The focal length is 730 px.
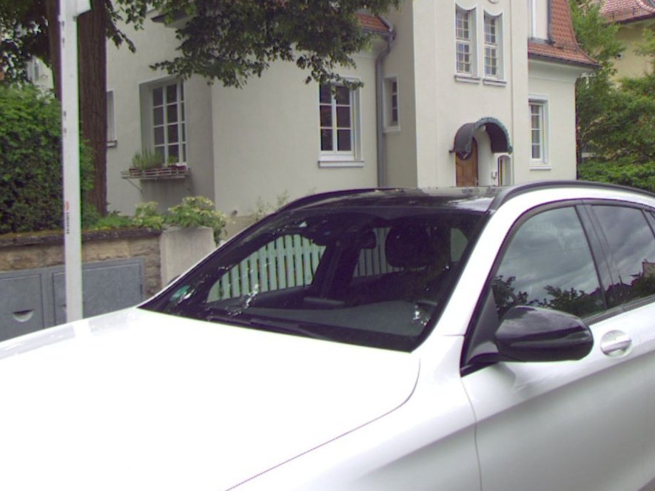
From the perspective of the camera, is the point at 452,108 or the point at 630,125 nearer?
the point at 452,108

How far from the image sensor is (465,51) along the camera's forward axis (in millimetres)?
16736

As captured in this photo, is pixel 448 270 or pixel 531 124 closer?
pixel 448 270

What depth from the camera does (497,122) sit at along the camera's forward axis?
16673mm

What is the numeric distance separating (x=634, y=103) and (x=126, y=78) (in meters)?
15.2

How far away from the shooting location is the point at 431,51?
51.3 feet

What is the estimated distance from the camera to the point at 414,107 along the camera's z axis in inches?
608

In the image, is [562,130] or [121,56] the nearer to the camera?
[121,56]

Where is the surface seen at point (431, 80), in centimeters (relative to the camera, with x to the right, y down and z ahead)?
(222, -339, 1565)

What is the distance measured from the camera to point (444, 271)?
452cm

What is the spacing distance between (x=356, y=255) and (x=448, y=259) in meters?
0.92

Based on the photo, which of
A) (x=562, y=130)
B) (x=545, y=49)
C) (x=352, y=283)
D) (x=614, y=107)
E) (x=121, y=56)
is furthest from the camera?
(x=614, y=107)

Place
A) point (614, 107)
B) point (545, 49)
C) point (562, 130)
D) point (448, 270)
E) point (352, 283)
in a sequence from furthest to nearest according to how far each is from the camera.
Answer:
point (614, 107) > point (562, 130) > point (545, 49) > point (448, 270) > point (352, 283)

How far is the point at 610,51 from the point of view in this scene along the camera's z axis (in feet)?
78.8

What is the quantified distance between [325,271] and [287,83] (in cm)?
1086

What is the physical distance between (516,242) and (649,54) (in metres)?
27.7

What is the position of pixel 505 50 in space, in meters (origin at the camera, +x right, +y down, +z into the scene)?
(4.24, -4.49, 17.53)

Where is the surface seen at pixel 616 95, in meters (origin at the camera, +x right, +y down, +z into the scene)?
(9.25, -4.68, 23.86)

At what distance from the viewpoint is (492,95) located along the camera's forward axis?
17.2m

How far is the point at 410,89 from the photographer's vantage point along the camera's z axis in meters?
15.5

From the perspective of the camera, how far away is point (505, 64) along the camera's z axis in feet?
57.6

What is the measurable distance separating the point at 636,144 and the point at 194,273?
24070 mm

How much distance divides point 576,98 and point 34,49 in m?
16.0
